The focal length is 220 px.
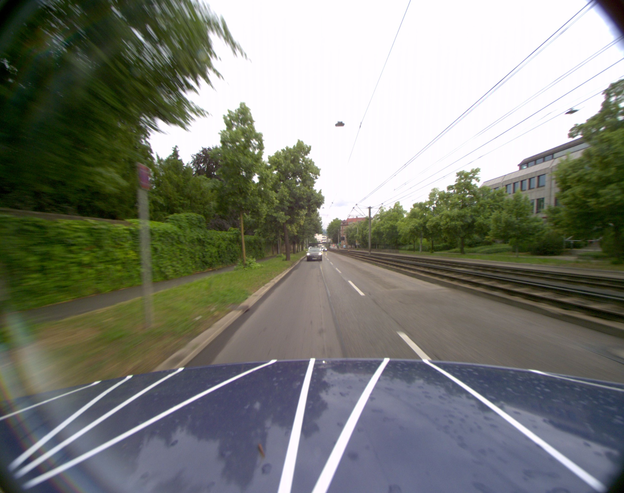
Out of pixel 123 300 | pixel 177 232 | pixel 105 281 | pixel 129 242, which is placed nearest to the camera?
pixel 123 300

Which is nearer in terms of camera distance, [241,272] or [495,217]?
[241,272]

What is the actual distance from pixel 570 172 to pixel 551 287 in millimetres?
16536

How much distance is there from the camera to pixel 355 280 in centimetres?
1070

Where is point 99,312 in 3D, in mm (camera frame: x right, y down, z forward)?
(-5571, 1660, 5701)

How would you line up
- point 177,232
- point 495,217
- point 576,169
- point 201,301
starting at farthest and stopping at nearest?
point 495,217 > point 576,169 > point 177,232 > point 201,301

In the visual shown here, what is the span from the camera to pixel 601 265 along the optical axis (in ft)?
51.0

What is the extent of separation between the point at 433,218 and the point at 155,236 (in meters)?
33.0

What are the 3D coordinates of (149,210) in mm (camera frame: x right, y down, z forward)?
(-13063, -3101, 17453)

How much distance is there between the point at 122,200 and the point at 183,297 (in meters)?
13.7

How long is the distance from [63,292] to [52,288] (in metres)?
0.28

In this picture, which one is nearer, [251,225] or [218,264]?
[218,264]

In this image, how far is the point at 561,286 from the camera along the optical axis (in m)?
8.03

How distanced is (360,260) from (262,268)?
1144cm

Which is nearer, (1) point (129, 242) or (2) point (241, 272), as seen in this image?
(1) point (129, 242)

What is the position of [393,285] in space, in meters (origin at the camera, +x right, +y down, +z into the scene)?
(3.32, 1.51, 9.02)

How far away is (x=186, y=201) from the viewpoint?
20209mm

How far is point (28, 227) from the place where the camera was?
562 cm

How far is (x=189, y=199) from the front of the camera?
2088cm

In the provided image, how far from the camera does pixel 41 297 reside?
18.8 ft

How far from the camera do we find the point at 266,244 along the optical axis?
32598mm

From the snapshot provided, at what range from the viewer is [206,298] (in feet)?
21.6

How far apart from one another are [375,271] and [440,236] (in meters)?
31.5
